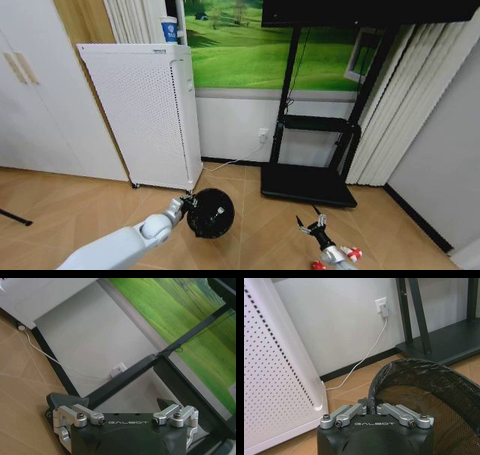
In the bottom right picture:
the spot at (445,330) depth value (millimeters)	1091
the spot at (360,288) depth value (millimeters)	916
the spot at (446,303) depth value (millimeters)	1121
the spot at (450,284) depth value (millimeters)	1072
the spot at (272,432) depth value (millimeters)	586
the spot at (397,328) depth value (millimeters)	1094
